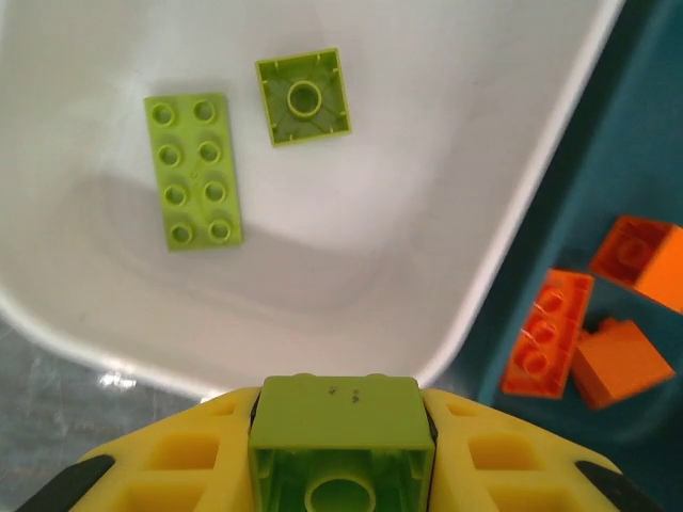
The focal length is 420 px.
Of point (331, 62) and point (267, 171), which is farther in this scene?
point (267, 171)

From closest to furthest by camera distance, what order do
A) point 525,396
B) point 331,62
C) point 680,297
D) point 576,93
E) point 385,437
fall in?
point 385,437
point 576,93
point 331,62
point 680,297
point 525,396

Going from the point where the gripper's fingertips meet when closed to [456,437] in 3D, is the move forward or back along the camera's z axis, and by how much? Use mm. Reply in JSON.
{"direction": "back", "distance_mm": 25}

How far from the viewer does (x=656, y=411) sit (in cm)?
23.1

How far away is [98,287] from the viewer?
151 mm

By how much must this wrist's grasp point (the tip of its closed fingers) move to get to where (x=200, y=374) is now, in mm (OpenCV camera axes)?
(-48, 6, 49)

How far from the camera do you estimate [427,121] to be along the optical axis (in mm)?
187

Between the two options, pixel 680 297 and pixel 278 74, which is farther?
pixel 680 297

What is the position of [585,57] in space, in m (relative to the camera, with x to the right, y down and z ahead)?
(0.080, -0.064, 0.134)

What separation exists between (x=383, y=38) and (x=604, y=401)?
198 millimetres

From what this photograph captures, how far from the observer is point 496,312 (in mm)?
153

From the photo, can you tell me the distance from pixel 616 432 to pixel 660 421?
0.078ft

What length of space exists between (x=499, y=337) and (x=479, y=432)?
0.082 m

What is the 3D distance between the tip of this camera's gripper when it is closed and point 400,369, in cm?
7.8

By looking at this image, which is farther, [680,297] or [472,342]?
[680,297]

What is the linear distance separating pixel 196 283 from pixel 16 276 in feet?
0.239

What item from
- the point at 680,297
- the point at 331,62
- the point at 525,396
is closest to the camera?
the point at 331,62

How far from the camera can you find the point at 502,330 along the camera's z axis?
0.146 m

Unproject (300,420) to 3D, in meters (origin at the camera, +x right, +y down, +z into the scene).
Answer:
(-0.006, 0.029, 0.073)

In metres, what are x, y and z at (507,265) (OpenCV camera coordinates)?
(0.063, 0.003, 0.155)

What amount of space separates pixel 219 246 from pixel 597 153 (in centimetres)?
14.4

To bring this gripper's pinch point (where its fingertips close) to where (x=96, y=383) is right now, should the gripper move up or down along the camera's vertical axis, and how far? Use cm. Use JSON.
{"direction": "down", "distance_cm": 2.6}

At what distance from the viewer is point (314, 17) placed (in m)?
0.175

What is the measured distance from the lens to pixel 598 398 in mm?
205

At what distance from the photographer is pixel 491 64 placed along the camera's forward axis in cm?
18.1

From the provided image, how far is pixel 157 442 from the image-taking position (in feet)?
0.217

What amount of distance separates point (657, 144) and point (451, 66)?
11.2 centimetres
